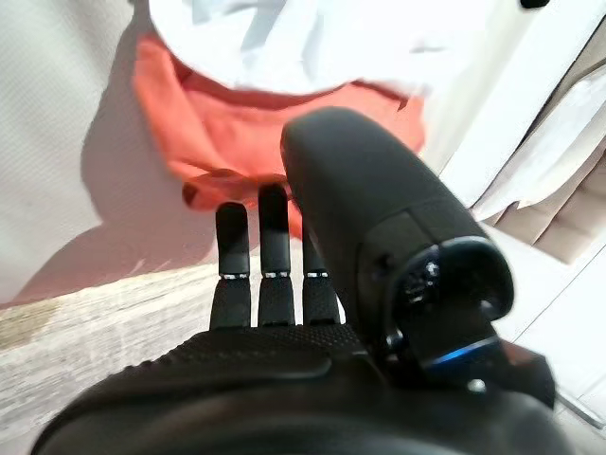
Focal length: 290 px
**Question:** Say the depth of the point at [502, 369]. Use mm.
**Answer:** It's about 49 mm away.

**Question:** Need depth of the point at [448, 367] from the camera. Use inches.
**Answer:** Approximately 1.9 in.

